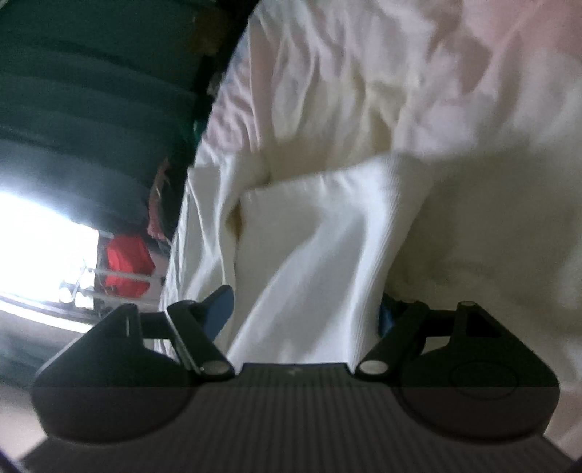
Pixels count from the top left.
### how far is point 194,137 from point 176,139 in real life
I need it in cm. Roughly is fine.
roughly 44 cm

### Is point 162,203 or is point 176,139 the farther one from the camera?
Point 176,139 is further.

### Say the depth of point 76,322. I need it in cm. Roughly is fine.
I'd say 139 cm.

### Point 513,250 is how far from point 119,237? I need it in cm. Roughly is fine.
It comes to 142 cm.

